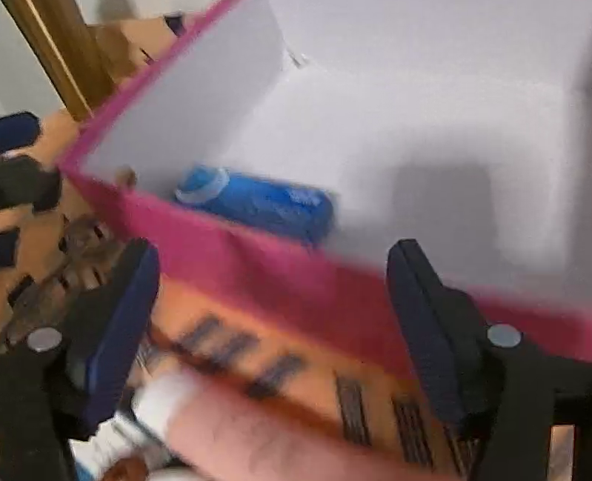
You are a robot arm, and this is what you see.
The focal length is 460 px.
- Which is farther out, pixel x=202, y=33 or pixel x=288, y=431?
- Pixel x=202, y=33 is more distant.
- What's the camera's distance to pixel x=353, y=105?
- 0.351 m from the camera.
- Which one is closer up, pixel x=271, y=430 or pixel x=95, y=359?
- Pixel x=95, y=359 is closest.
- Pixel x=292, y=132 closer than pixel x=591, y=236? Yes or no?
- No
